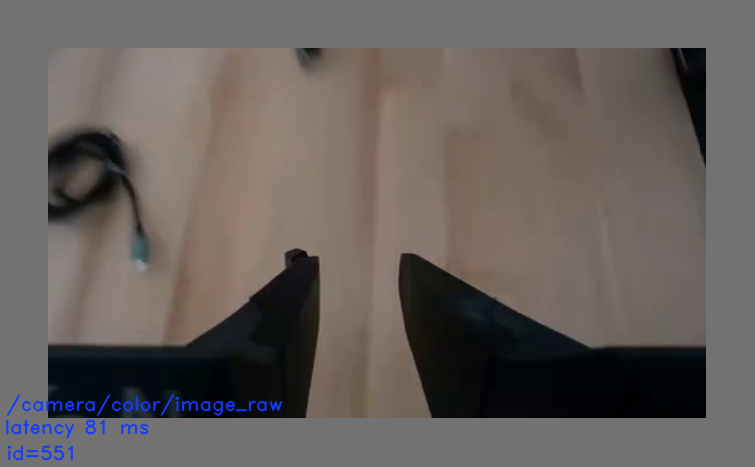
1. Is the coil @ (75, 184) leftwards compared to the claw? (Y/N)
Y
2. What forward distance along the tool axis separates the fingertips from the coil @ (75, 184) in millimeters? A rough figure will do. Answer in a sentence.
In the gripper's forward direction, the gap from the tips to the coil @ (75, 184) measures 225 mm.
